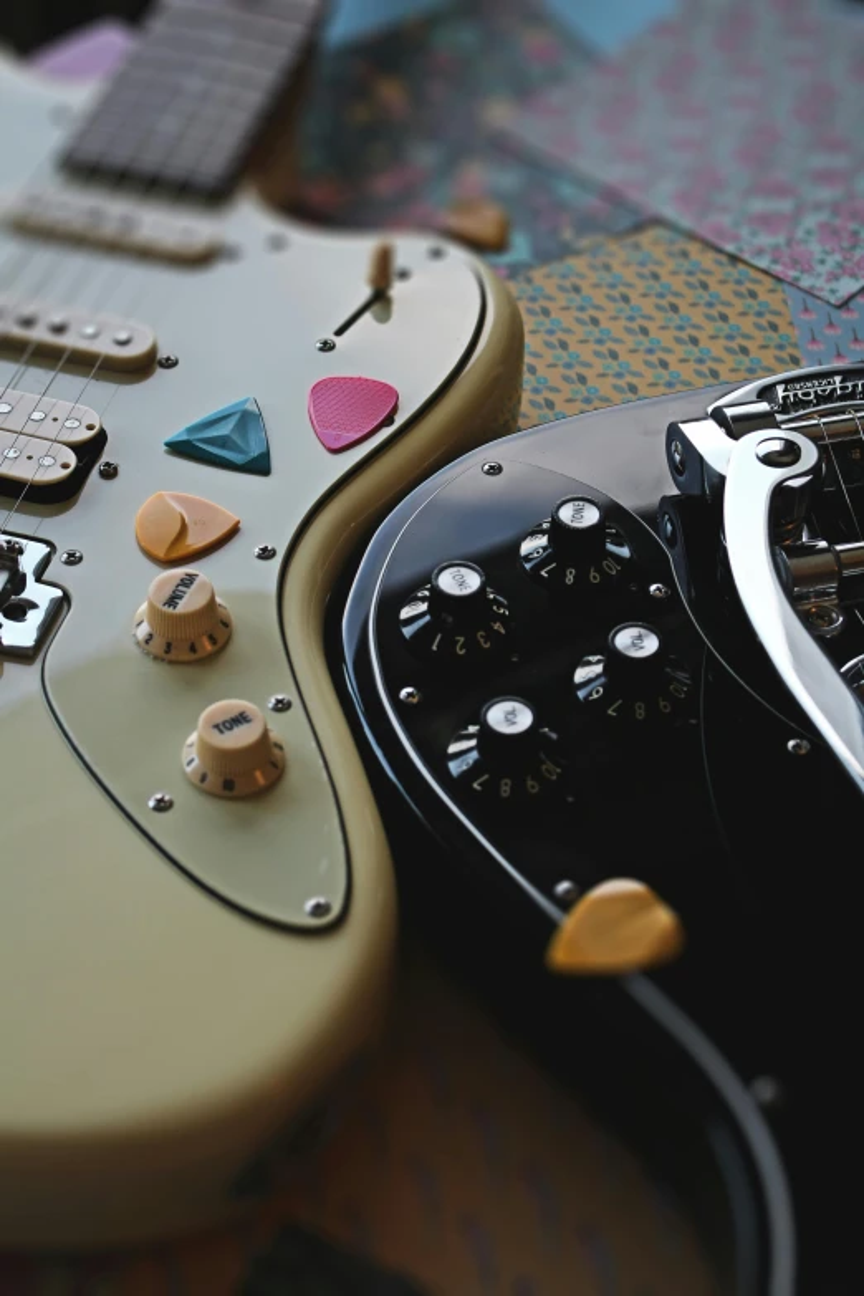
Q1. How much jaw opening does the volume knob at (634, 679) require? [cm]
A1. 2.7

Q2. What's the overall length of the blue guitar pick at (227, 439)? [cm]
A2. 2.7

Q3. What gripper opening do I need for the numbered control knob at (507, 753)? [cm]
A3. 2.6

Q4. Am I right that the pink guitar pick at (350, 409) is wider than 1 cm?
A4. Yes.

Q5. Calculate the distance from the volume knob at (634, 679) to the tan guitar pick at (616, 932). [cm]
A5. 6.9

Q6. The blue guitar pick at (227, 439) and the tan guitar pick at (616, 932): which of them is farther from the lens?
A6. blue guitar pick

Q7. how far between the pink guitar pick at (350, 409) and the numbered control knob at (507, 753)
[cm]
A7. 13.6

